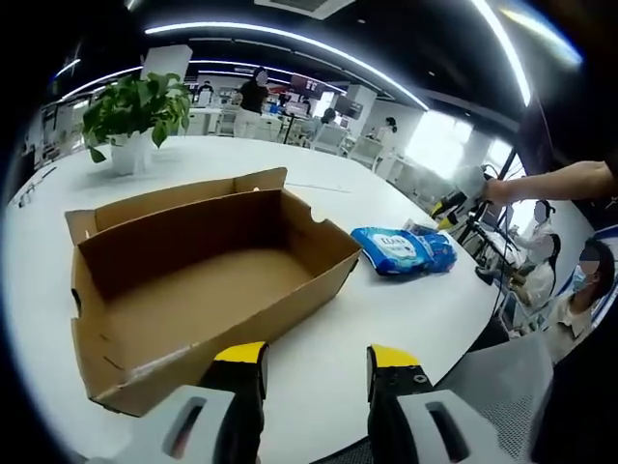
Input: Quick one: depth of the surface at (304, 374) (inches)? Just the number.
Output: 7.2
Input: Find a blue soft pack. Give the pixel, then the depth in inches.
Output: (404, 249), 15.0 inches
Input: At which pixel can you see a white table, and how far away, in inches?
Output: (406, 309), 12.0 inches
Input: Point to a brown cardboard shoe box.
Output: (209, 275)
